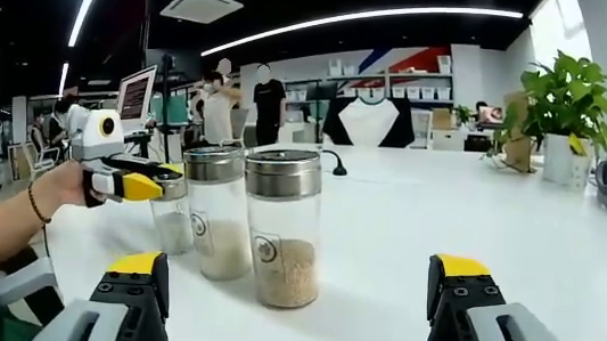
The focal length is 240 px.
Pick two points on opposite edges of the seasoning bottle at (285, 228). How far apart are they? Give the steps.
Real span ≈ 4.6 cm
Endpoints: (251, 228), (319, 228)
Apparent span = 319 − 251 = 68 px
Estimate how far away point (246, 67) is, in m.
5.473
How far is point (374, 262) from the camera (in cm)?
22.2
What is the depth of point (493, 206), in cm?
31.1
